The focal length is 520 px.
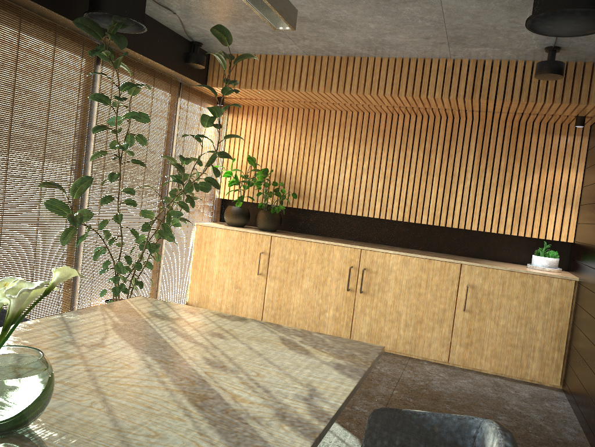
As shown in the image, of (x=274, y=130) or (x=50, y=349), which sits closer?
(x=50, y=349)

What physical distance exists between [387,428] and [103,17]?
376cm

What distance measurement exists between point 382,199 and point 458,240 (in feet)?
3.74

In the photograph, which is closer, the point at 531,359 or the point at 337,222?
the point at 531,359

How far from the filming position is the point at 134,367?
92.0 inches

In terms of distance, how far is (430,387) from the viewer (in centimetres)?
534

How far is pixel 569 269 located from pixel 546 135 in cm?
168

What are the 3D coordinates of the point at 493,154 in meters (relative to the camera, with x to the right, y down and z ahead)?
(2.50, -0.88, 6.57)

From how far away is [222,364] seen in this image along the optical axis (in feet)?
8.25

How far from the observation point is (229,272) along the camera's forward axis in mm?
7149

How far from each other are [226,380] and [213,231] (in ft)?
16.5

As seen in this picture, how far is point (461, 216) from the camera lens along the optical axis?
6.71m

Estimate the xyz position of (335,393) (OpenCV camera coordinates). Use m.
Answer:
(0.17, 0.76, 2.32)

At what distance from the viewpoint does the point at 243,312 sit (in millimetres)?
7080

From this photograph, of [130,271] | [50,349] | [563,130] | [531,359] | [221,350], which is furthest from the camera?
[563,130]

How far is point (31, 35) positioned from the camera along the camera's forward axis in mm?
4383

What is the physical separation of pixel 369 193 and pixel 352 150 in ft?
2.13

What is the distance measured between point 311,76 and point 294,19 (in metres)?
2.81

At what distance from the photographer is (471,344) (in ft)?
20.0

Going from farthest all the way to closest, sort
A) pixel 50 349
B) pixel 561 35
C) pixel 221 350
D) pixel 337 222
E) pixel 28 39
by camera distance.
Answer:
pixel 337 222
pixel 28 39
pixel 561 35
pixel 221 350
pixel 50 349

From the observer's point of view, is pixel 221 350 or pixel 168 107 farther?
pixel 168 107

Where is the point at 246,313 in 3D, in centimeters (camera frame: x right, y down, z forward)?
(-71, 123, 707)

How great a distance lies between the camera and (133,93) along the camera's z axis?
5223 millimetres
